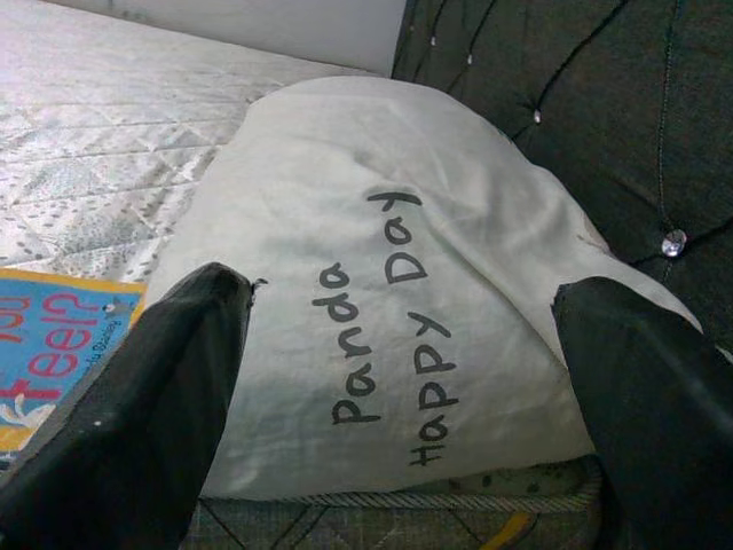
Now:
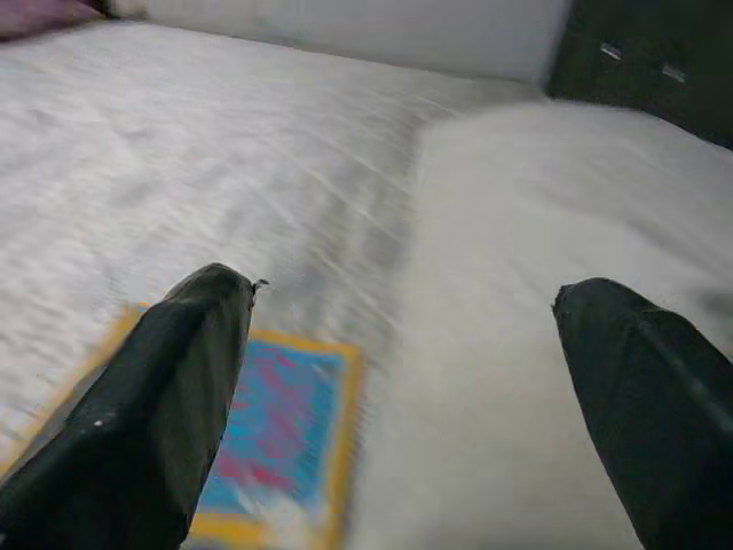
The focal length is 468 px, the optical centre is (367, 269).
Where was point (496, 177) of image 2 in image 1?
[271, 125]
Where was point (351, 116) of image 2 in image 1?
[186, 90]
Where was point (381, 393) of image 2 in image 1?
hidden
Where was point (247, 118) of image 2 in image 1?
[70, 87]
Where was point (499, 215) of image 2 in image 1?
[259, 152]
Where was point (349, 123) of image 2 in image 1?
[184, 96]
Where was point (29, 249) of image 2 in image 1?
out of view
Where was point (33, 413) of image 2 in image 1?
out of view
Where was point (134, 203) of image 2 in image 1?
out of view
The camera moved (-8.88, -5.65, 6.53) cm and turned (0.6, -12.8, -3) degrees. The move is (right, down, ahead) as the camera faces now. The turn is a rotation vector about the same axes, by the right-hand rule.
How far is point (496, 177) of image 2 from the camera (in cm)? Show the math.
In image 1: (271, 125)
Lens distortion: small
With the camera's turn undone = (271, 125) rotated by (-0.6, 12.8, 3) degrees = (384, 131)
Disparity in x = 384 − 496 = -112 px
Pixels from centre = 384 − 367 = 17 px
Depth = (focal length × move right − pixels from centre × move ahead) ÷ disparity = (468 × (-8.88) − 17 × 6.53) ÷ (-112) = (-4155.84 − 111.01) ÷ (-112) = -4266.85 ÷ (-112) = 38.1 cm
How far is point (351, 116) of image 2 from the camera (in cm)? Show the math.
In image 1: (186, 90)
Lens distortion: small
With the camera's turn undone = (186, 90) rotated by (-0.6, 12.8, 3) degrees = (307, 99)
Disparity in x = 307 − 351 = -44 px
Pixels from centre = 307 − 367 = -60 px
Depth = (focal length × move right − pixels from centre × move ahead) ÷ disparity = (468 × (-8.88) − (-60) × 6.53) ÷ (-44) = (-4155.84 − (-391.8)) ÷ (-44) = -3764.04 ÷ (-44) = 85.5 cm
